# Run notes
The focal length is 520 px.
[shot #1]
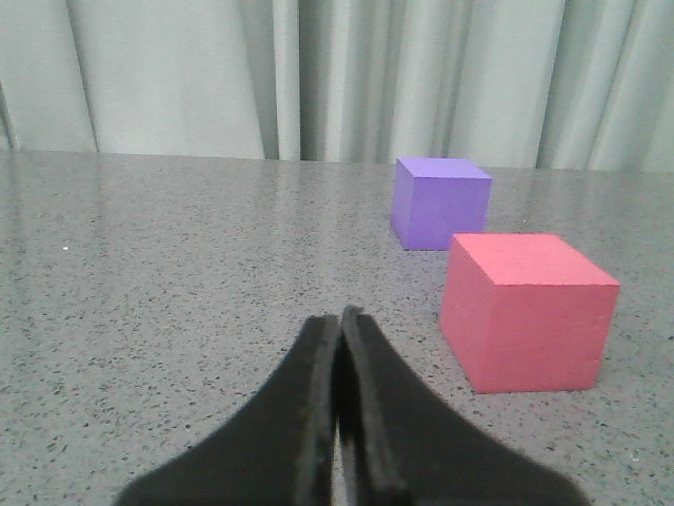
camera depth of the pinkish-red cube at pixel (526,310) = 9.2 in
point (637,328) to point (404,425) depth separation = 9.5 in
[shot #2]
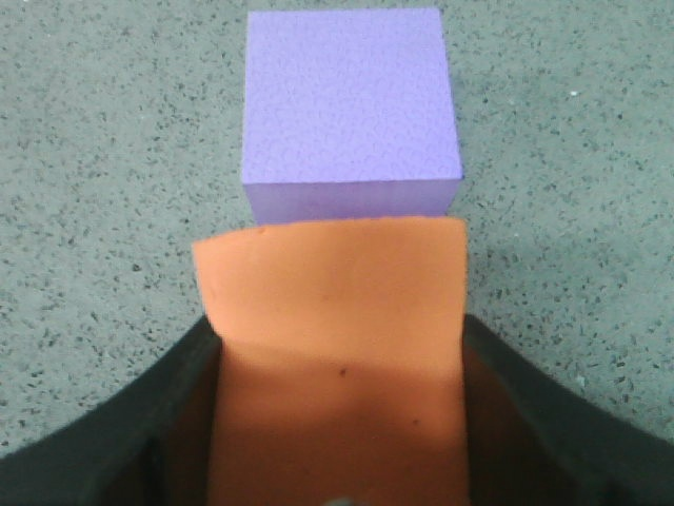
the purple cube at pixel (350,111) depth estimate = 5.8 in
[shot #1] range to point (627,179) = 25.4 in
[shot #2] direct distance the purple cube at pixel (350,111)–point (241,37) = 4.5 in
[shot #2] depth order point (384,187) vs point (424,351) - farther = point (384,187)
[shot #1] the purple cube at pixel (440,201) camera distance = 15.4 in
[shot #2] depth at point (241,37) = 9.3 in
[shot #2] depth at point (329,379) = 4.0 in
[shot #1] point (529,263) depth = 9.9 in
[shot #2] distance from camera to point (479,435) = 3.8 in
